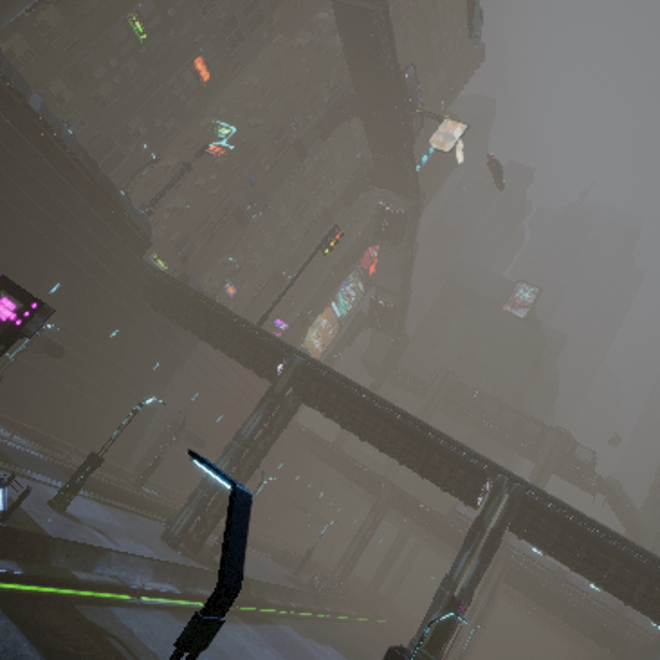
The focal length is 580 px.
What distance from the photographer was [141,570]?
27.0m

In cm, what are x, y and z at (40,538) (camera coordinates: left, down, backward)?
(978, 700, -2128)

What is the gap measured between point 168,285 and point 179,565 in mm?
17248

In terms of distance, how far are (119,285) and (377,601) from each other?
58482 mm

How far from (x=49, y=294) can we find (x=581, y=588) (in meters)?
52.4

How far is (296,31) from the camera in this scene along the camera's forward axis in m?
55.8

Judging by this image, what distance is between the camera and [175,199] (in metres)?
56.7

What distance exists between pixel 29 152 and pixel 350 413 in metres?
21.3

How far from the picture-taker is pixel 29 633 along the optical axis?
1727 centimetres

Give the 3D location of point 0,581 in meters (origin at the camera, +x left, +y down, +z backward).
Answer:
(9.41, 7.16, -18.20)

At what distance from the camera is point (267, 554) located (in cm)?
5492

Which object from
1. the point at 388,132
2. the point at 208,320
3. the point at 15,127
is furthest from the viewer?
the point at 388,132

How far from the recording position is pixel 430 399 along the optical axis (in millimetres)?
78751

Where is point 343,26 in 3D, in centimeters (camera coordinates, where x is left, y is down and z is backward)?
(-123, -2590, -4707)

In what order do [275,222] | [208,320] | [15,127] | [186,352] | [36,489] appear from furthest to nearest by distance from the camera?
[275,222]
[186,352]
[208,320]
[15,127]
[36,489]

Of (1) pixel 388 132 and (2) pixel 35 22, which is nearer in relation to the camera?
(2) pixel 35 22

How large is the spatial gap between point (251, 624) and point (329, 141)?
171 feet

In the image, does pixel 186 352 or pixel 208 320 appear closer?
pixel 208 320

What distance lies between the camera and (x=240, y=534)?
4650mm

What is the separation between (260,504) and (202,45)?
49.7 metres

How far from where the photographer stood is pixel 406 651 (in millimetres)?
19565

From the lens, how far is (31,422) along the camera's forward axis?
3813cm

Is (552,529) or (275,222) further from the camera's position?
(275,222)
